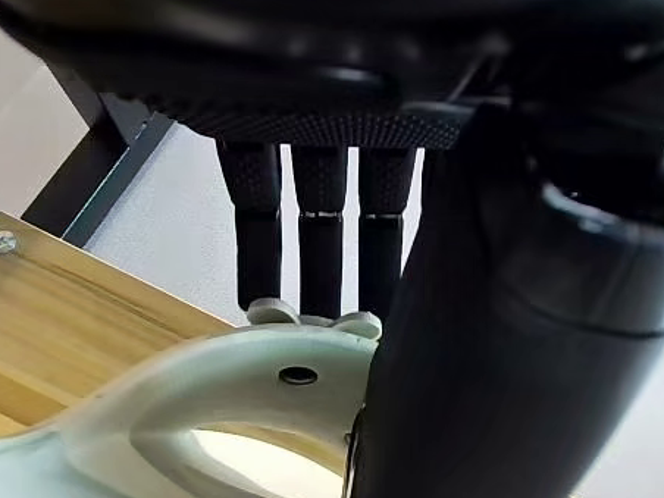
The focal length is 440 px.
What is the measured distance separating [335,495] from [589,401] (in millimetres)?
99

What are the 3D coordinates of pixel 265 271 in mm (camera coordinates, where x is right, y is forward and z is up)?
(-22, 146, -7)

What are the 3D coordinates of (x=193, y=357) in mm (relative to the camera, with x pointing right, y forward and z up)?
(-34, 111, -27)

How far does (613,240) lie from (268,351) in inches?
3.04

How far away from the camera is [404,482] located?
0.209 ft

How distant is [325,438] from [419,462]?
0.048 meters

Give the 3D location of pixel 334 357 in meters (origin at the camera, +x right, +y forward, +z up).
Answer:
(0.000, 0.093, -0.023)

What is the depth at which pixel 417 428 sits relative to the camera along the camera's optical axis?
0.059 metres

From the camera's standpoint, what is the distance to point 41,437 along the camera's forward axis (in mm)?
117

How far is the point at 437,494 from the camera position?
2.39 inches

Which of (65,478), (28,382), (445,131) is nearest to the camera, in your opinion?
(445,131)

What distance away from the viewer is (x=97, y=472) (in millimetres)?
109

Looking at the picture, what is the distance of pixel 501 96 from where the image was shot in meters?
0.048

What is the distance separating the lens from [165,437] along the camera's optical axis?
118 millimetres

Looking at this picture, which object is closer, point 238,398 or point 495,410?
point 495,410

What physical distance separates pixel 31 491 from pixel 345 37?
12.2 cm

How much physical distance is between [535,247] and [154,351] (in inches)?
5.15

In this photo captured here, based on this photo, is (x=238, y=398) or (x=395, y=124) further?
(x=238, y=398)

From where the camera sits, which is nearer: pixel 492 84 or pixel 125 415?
pixel 492 84

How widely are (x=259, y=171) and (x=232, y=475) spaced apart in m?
0.086

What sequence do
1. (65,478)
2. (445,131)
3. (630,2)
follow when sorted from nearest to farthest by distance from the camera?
(630,2)
(445,131)
(65,478)

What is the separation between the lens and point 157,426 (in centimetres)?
11.7

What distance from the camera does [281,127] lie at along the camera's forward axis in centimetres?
7.6
